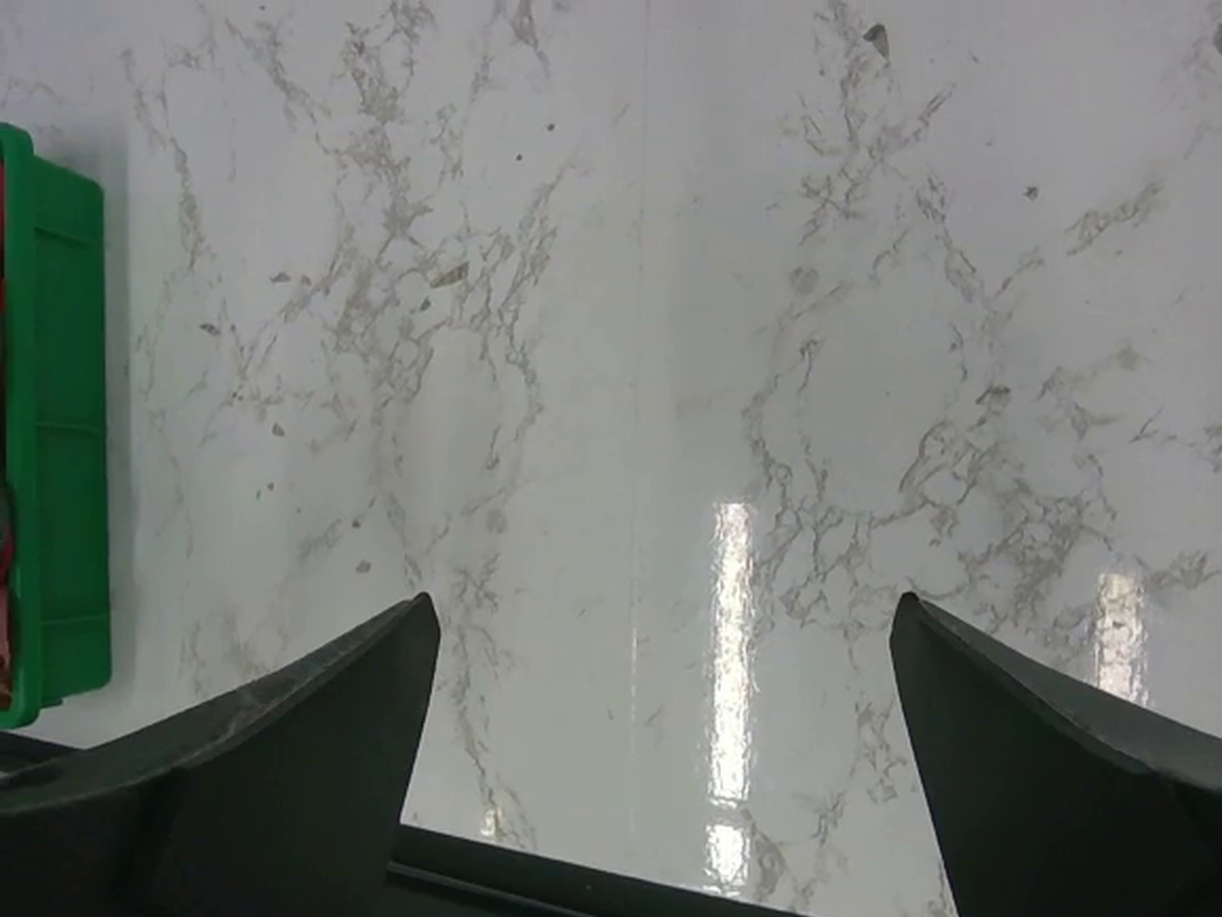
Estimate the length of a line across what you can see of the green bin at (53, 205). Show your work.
Actual size ≈ 34.0 cm
Edge pixels: (55, 167), (55, 703)
Size in pixels = 703 - 167 = 536 px
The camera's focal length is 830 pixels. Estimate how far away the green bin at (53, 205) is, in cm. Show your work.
Distance = focal length × actual size / size in pixels = 830 × 34.0 / 536 = 52.6 cm
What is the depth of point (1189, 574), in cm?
30.5
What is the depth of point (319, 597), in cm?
47.4
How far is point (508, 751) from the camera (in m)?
0.422
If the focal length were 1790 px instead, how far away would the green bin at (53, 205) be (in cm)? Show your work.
Distance = focal length × actual size / size in pixels = 1790 × 34.0 / 536 = 113.5 cm
